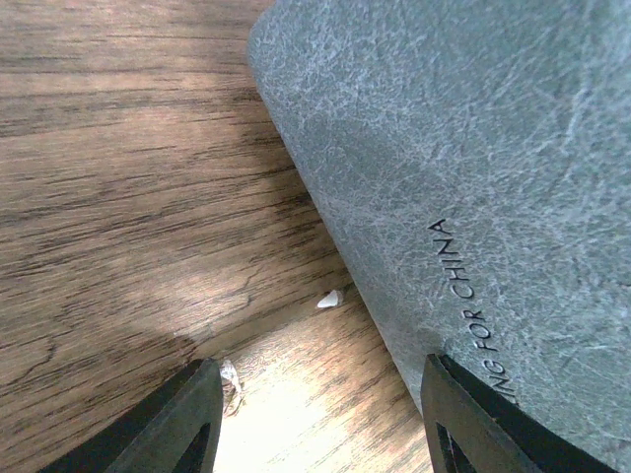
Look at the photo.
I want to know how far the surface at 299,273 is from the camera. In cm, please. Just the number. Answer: 11.4
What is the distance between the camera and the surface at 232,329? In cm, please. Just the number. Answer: 10.2
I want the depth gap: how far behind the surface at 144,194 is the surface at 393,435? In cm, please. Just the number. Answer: 5.3
